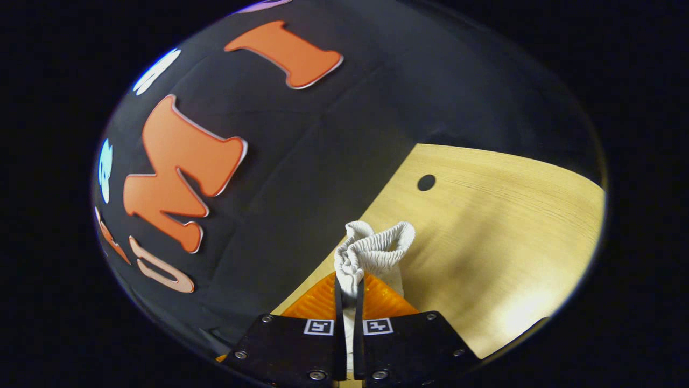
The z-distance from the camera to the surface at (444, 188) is 33.9 centimeters.
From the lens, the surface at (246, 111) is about 28.1 centimeters away.
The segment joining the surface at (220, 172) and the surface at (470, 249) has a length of 51.1 centimeters.
